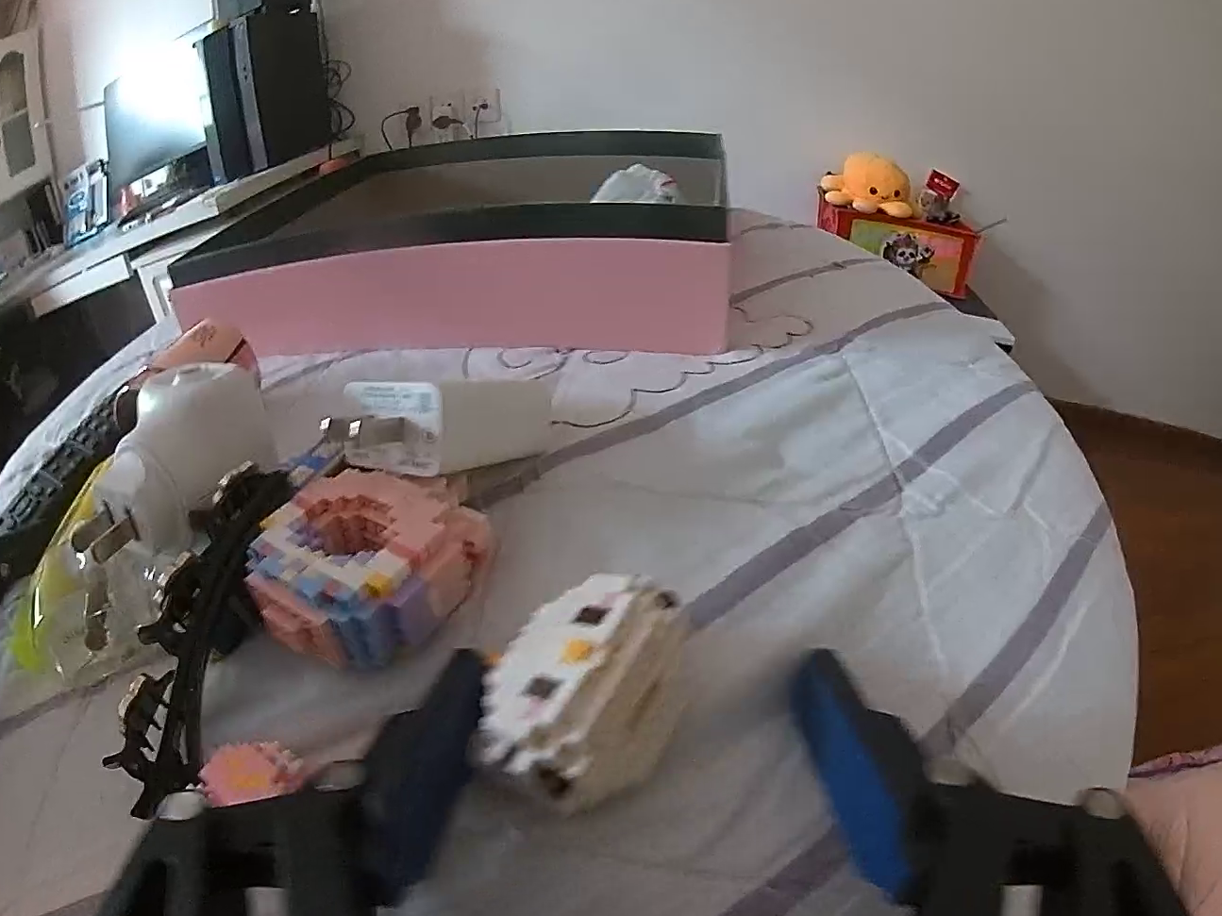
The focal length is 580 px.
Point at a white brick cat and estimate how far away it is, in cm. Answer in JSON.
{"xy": [590, 699], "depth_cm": 8.9}
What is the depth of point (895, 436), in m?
0.174
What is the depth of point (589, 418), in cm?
18.3
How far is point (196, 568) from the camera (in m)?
0.105
